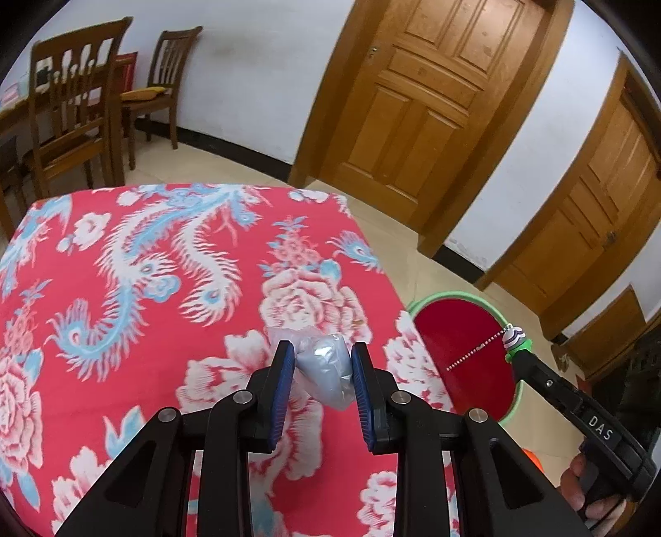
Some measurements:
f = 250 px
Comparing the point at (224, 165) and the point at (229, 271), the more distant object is the point at (224, 165).
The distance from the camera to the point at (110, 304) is 7.2 inches.
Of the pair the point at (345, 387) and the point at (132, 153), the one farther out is the point at (132, 153).
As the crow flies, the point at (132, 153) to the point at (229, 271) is 62.2 inches.
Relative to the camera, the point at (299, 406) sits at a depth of 7.6 inches.
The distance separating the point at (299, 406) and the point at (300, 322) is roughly 3.3 inches.
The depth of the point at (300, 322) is 9.8 inches.
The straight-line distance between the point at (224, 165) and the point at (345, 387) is 66.2 inches.
